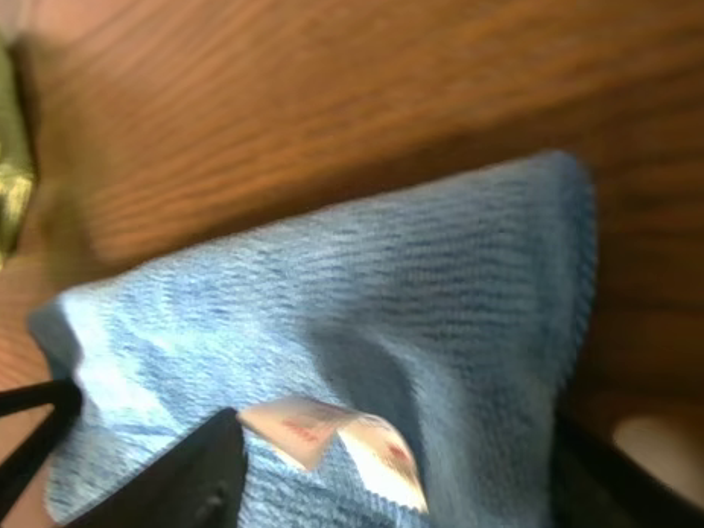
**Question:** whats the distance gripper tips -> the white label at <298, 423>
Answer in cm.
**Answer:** 2.1

